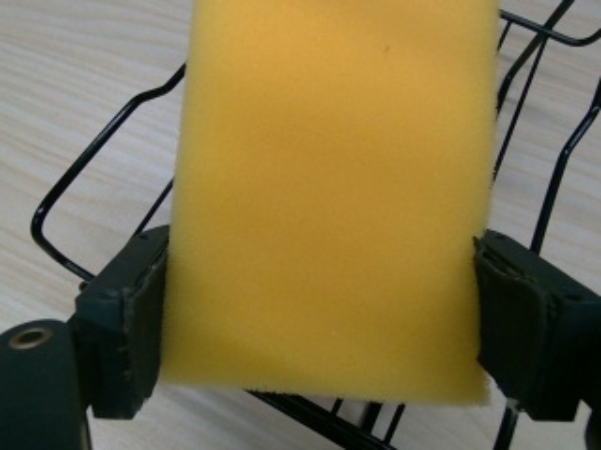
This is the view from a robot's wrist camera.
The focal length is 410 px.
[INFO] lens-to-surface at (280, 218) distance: 0.087 meters
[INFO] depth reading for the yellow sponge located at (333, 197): 0.087 meters
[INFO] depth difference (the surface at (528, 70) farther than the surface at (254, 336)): 0.144 meters
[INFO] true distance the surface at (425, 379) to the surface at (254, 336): 0.037 meters
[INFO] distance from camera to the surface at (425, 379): 0.087 meters
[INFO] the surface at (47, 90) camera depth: 0.211 meters
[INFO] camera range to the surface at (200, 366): 0.084 meters
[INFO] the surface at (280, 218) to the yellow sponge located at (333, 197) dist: 0.012 meters
